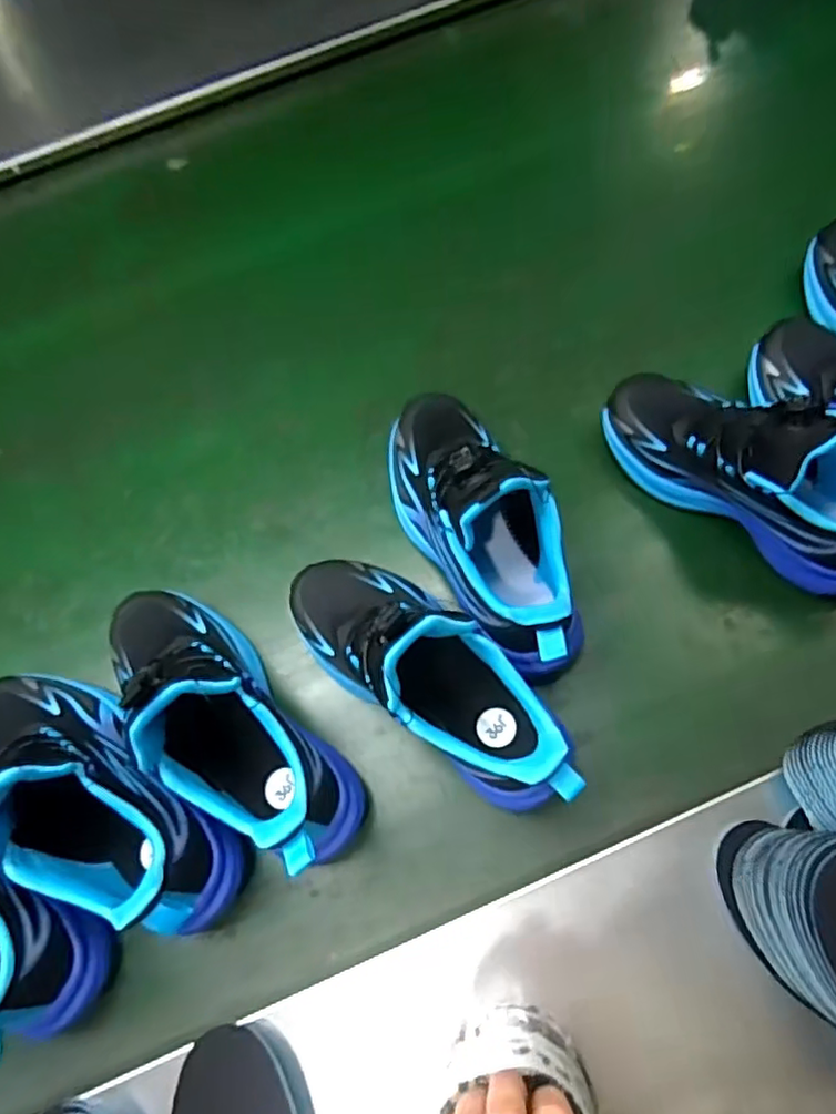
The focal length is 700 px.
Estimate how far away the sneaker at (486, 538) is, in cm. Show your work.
Opposite edges: (402, 410), (582, 648)
Real size across the line of sight ≈ 20.9 cm
Size in pixels = √((582 − 402)² + (648 − 410)²) = 298 px
Depth = focal length × real size / size in pixels = 700 × 20.9 / 298 = 49.1 cm
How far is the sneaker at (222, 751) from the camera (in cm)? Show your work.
Opposite edges: (116, 607), (327, 864)
Real size across the line of sight ≈ 21.9 cm
Size in pixels = √((327 − 116)² + (864 − 607)²) = 333 px
Depth = focal length × real size / size in pixels = 700 × 21.9 / 333 = 46.0 cm
